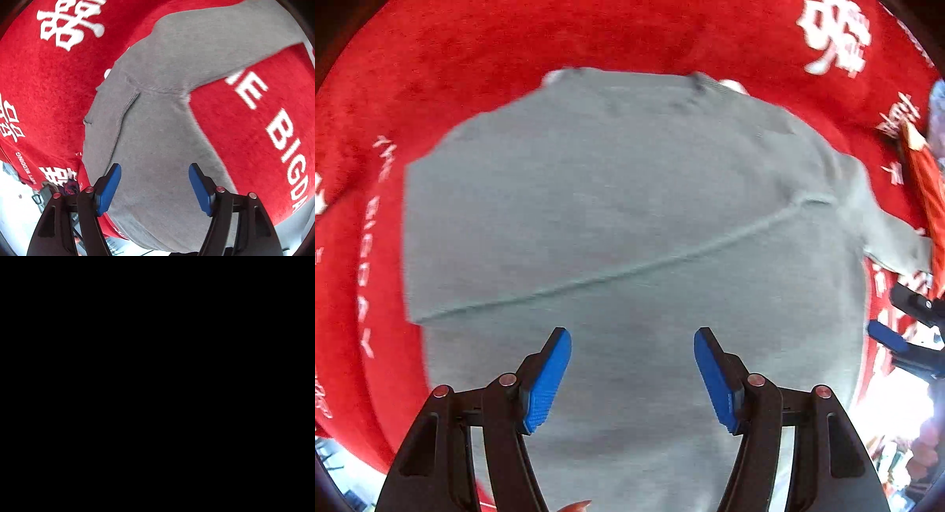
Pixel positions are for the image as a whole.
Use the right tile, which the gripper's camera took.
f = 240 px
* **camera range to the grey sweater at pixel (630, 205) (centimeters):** 16.9
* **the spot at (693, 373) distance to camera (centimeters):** 15.6
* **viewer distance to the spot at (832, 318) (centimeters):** 17.3
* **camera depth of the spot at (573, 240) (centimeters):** 16.2
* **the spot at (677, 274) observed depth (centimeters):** 16.6
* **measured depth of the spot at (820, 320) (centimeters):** 17.2
